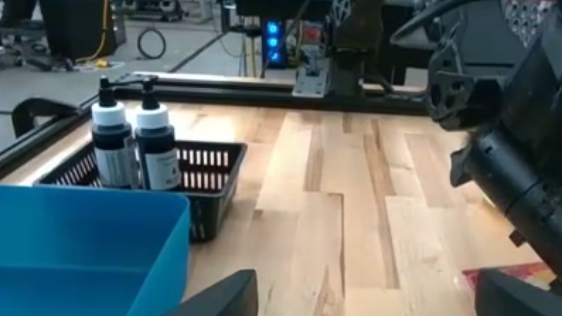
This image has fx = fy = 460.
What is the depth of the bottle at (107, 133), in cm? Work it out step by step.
Actual size ≈ 3.3 cm
Opposite edges: (93, 136), (132, 130)
Size in the image = √((132 - 93)² + (136 - 130)²) = 39 px
Depth = focal length × actual size / size in the image = 460 × 3.3 / 39 = 38.9 cm
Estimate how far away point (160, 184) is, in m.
0.422
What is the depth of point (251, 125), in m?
0.656
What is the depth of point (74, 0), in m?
4.171
